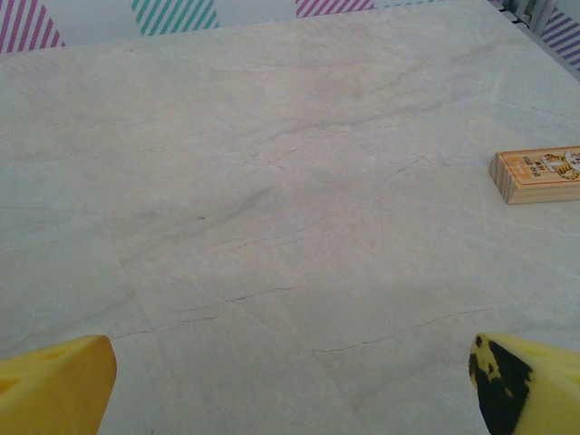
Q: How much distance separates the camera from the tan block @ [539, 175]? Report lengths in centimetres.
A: 19.2
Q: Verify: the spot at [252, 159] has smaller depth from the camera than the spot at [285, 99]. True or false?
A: true
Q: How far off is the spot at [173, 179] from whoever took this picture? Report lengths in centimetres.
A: 23.2
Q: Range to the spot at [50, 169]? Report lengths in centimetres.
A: 24.9
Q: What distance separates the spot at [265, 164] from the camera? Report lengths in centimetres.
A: 23.4
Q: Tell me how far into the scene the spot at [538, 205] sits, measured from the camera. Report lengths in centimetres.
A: 19.6
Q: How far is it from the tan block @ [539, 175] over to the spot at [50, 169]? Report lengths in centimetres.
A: 31.0
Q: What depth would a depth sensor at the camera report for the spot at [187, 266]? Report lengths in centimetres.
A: 18.9
